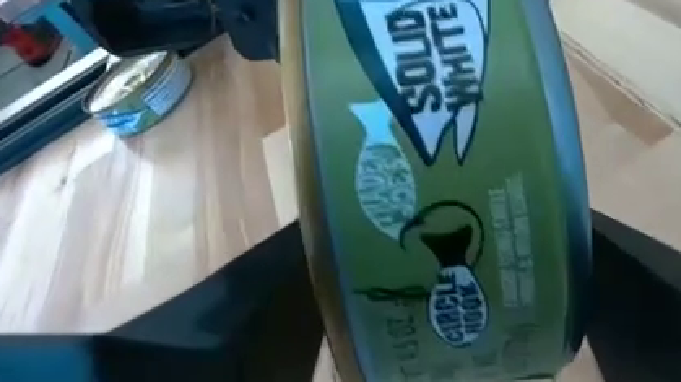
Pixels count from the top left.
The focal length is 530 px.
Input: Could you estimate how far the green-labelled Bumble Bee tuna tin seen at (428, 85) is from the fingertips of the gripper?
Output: 4.6 centimetres
